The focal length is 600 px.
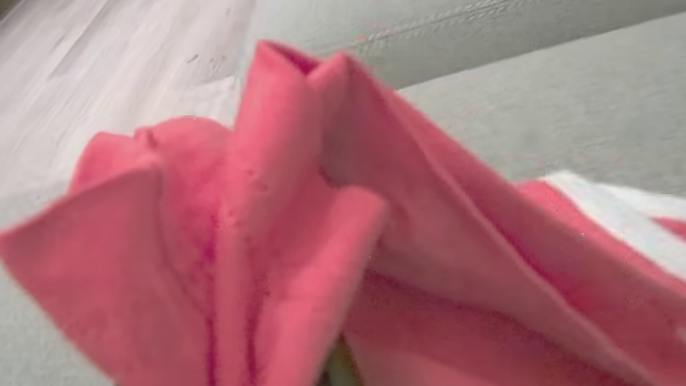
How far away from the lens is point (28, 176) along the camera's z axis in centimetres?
125.1

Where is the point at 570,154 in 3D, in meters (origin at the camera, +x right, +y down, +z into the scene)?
(0.085, -0.015, 0.247)

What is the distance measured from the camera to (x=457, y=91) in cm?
31.2

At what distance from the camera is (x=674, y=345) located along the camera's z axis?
0.14 meters

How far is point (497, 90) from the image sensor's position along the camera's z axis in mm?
301

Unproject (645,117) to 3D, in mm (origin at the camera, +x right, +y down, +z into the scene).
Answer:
(115, -30, 254)

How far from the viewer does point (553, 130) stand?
0.26 m

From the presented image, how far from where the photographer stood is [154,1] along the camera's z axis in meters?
1.79

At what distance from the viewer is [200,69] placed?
1.31 metres

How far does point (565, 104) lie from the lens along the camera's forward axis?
0.900 ft

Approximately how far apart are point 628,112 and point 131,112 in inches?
46.48

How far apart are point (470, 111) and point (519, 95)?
22mm

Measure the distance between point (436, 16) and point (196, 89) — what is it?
88.6 centimetres

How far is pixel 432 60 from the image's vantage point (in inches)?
18.25

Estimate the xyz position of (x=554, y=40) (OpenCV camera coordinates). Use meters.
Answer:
(0.144, -0.106, 0.442)
